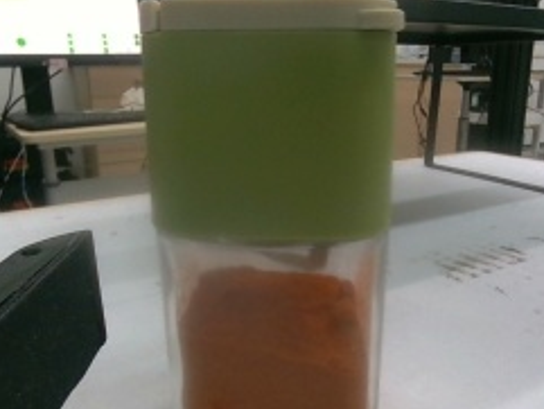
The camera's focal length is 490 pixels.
Find the jar and give the pixel. Answer "null" if you can't see it. Answer: (274, 236)
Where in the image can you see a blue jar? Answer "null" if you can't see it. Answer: null
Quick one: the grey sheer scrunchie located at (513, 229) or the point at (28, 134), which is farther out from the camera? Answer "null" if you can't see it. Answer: null
What's farther from the viewpoint: the point at (141, 322) or the point at (468, 267)? Answer: Comparing the point at (468, 267) and the point at (141, 322), the more distant object is the point at (468, 267).
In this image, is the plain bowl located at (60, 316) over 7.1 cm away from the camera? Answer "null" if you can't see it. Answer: null
Say which is nearer to the lens: the point at (274, 129) or the point at (384, 353). Answer: Between the point at (274, 129) and the point at (384, 353), the one more in the foreground is the point at (274, 129).
